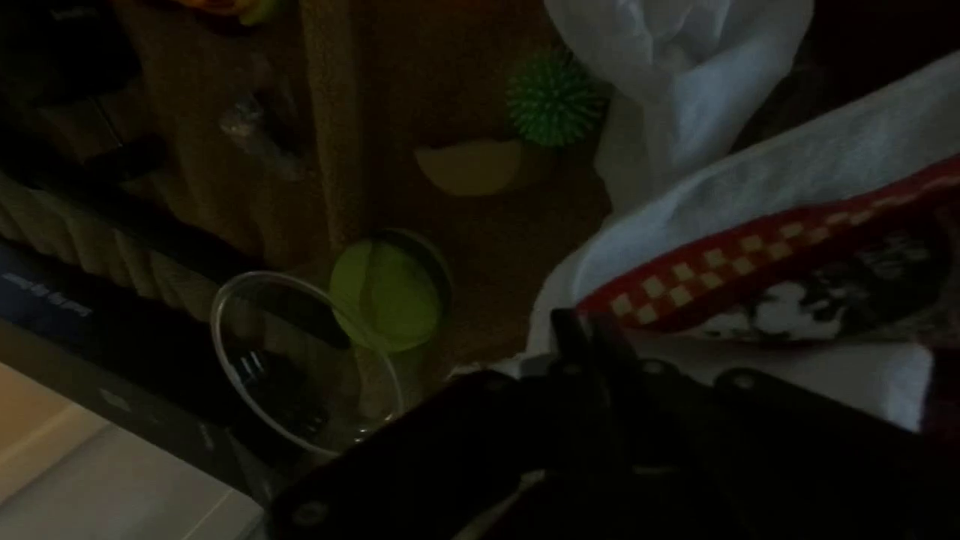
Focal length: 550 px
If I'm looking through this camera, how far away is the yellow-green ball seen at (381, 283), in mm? Roughly 257 mm
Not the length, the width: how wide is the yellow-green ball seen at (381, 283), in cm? Roughly 4.9 cm
